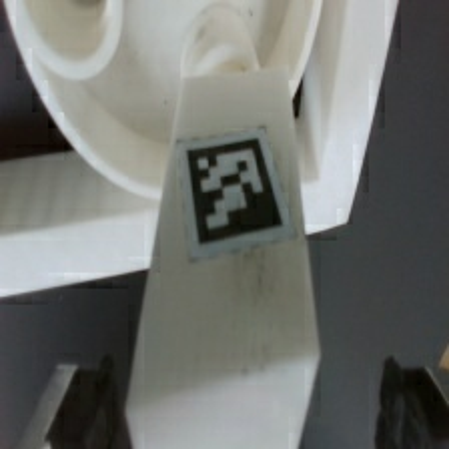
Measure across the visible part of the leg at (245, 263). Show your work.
True size ≈ 3.3 cm
Edges: (156, 248), (310, 274)
Size in the image = √((310 - 156)² + (274 - 248)²) = 156 px
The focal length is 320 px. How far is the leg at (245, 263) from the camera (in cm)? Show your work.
Depth = focal length · true size / size in the image = 320 · 3.3 / 156 = 6.8 cm
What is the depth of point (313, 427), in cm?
31.3
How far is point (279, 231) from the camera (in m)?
0.07
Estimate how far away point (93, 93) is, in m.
0.13
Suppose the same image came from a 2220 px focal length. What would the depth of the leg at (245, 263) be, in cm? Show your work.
Depth = focal length · true size / size in the image = 2220 · 3.3 / 156 = 47.0 cm
